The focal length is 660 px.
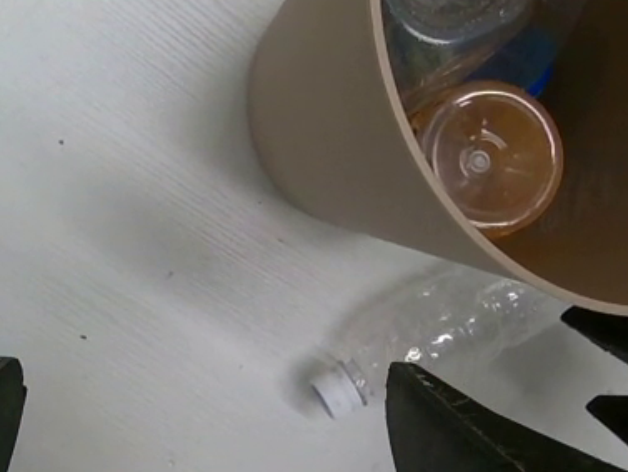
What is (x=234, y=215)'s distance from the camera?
16.40 inches

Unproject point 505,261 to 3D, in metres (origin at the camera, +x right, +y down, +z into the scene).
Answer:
(0.053, 0.008, 0.193)

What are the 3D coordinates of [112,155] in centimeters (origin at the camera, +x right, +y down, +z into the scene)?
(-12.3, -4.9, 39.3)

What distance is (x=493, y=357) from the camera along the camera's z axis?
47.7 centimetres

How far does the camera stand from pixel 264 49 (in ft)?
1.223

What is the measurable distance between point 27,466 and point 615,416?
35.6 cm

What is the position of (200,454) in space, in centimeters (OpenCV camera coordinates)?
(-7.5, 14.5, 41.8)

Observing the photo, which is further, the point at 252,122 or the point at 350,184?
the point at 252,122

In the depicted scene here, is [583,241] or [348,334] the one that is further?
[348,334]

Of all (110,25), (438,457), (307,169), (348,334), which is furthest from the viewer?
(348,334)

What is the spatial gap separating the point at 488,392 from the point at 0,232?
1.142 feet

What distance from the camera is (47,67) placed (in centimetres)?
38.0

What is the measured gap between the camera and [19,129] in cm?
37.6

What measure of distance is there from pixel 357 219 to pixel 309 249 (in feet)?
0.415

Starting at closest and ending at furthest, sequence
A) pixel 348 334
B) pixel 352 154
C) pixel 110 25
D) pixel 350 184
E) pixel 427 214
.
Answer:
pixel 427 214 → pixel 352 154 → pixel 350 184 → pixel 110 25 → pixel 348 334

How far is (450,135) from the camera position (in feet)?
0.936

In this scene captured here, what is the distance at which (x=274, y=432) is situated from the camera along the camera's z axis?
1.417ft

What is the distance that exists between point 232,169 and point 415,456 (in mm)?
307

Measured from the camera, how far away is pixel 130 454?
0.404 meters

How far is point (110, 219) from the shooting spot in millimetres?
394

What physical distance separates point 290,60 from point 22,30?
18.9 cm

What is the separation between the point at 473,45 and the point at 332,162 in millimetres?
64

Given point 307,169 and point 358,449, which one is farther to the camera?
point 358,449
